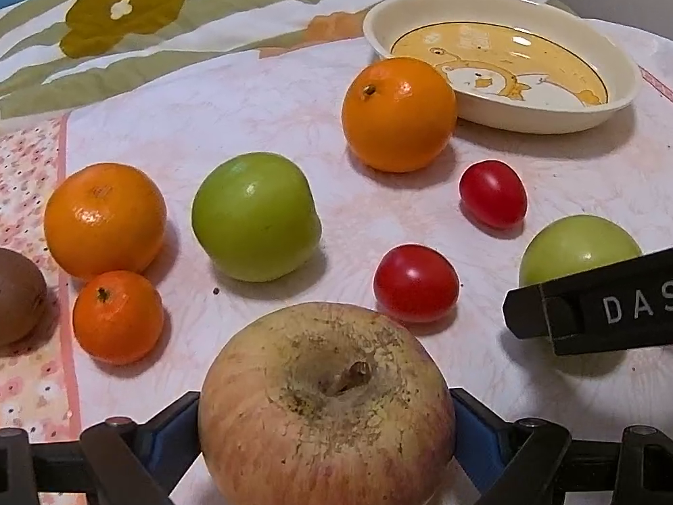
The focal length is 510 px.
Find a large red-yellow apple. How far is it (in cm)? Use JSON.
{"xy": [327, 417], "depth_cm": 11.3}
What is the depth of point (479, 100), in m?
0.252
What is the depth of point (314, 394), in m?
0.120
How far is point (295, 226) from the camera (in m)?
0.198
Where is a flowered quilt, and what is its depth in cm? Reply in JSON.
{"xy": [118, 12], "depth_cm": 79.4}
